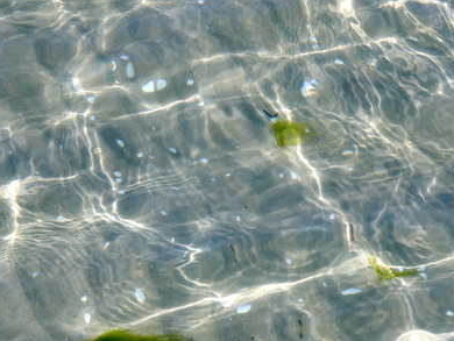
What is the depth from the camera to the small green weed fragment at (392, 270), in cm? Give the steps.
Edges: (368, 260), (422, 273)
Real size across the view ≈ 25.6 cm
Size in the image = √((422 − 368)² + (273 − 260)²) = 56 px
Focal length ≈ 860 px
Depth = focal length × real size / size in the image = 860 × 25.6 / 56 = 393.1 cm
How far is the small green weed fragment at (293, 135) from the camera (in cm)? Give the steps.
Edges: (272, 132), (312, 132)
Real size across the view ≈ 20.6 cm
Size in the image = 312 − 272 = 40 px
Depth = focal length × real size / size in the image = 860 × 20.6 / 40 = 442.9 cm
